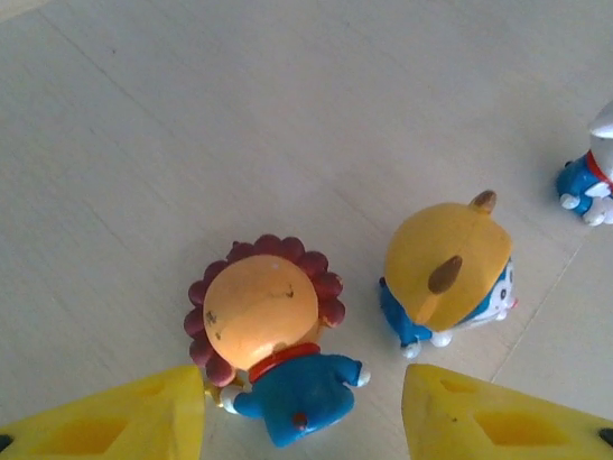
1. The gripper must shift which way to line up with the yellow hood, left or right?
right
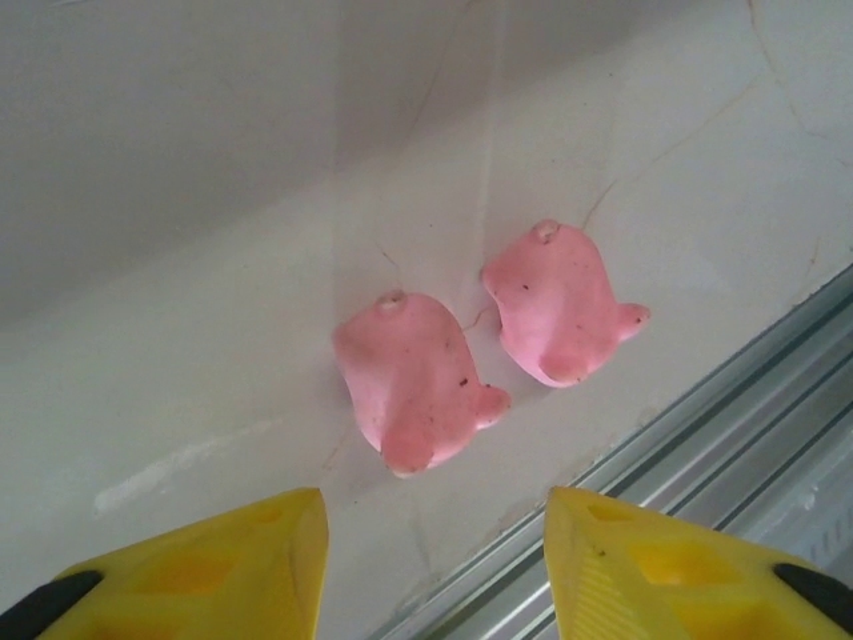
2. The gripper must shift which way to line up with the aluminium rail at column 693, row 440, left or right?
right
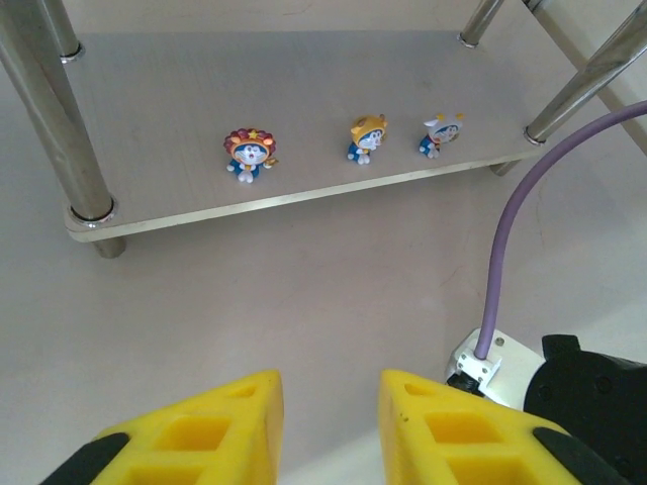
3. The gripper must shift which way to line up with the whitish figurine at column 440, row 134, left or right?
right
